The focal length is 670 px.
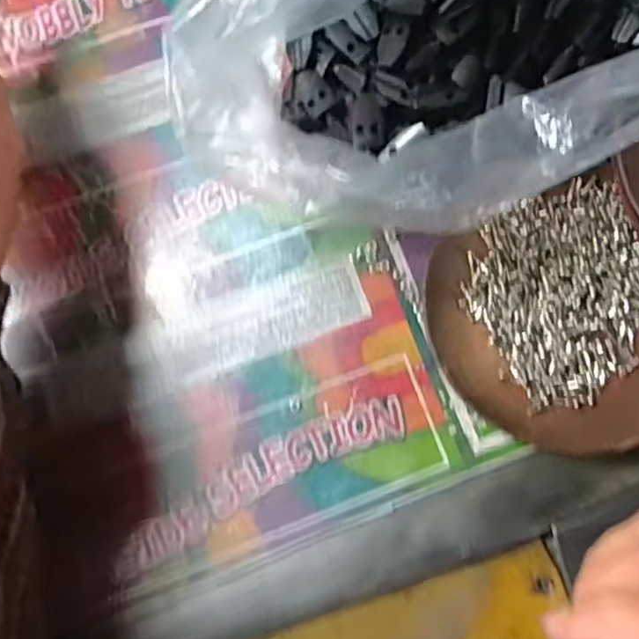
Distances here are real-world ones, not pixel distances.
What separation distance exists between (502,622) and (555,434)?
0.07 metres

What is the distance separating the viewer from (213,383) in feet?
0.93

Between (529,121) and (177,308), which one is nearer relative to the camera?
(529,121)

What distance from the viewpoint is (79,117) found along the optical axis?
320 millimetres

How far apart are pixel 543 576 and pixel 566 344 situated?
3.53 inches

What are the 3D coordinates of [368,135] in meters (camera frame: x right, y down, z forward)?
(0.022, -0.075, 0.275)

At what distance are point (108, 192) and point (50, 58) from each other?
7.0 cm

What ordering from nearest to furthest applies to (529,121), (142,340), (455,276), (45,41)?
(529,121)
(455,276)
(142,340)
(45,41)

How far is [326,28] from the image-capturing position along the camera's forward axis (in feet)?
0.96

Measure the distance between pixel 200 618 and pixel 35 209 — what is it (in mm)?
181

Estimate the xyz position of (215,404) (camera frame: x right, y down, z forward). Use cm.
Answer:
(-3.8, 3.4, 28.1)

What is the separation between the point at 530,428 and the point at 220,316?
0.439 ft

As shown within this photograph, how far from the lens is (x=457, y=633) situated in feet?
0.81

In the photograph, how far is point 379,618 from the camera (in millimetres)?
254

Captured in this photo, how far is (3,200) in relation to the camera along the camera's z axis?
24.8 centimetres

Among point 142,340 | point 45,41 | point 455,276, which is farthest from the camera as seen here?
point 45,41

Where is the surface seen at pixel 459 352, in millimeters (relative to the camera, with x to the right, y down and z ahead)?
(56, 13, 257)

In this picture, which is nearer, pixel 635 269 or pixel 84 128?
pixel 635 269

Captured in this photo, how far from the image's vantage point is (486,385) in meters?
0.25

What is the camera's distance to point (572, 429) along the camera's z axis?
0.24m

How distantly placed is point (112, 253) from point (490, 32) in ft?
0.60

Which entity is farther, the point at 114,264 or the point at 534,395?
the point at 114,264

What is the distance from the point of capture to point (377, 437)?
0.27 meters
